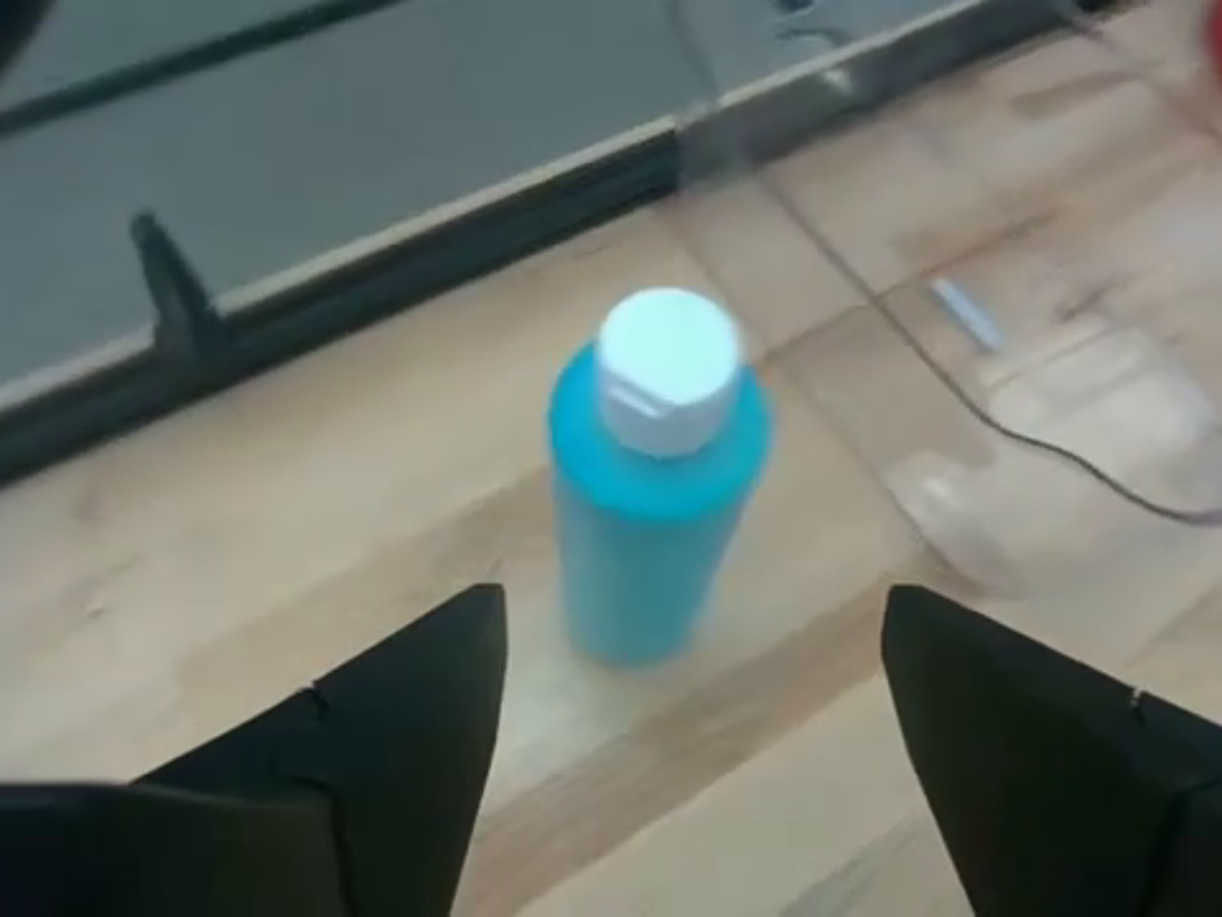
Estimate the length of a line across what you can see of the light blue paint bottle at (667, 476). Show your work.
True span ≈ 4.4 cm
Endpoints: (556, 476), (759, 476)
Apparent span = 759 - 556 = 203 px
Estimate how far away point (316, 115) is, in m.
1.587
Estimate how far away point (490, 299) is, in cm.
36.0
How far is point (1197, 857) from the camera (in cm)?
5.7
